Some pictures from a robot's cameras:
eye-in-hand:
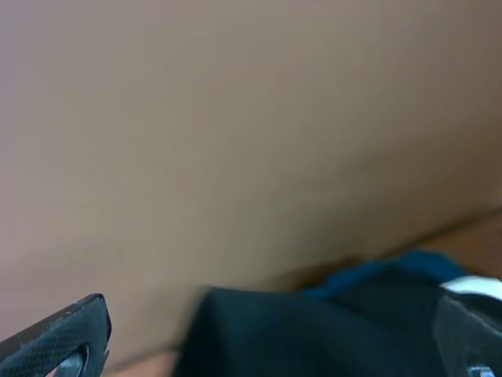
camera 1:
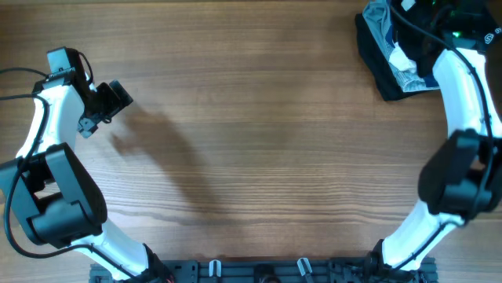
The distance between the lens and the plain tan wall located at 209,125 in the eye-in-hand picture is 0.224 m.
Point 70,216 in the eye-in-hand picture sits 0.235 m from the camera.
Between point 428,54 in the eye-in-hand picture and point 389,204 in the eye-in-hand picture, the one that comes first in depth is point 428,54 in the eye-in-hand picture.
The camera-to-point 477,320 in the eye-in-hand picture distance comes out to 0.073 m.
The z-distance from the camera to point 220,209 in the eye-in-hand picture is 0.276 m.
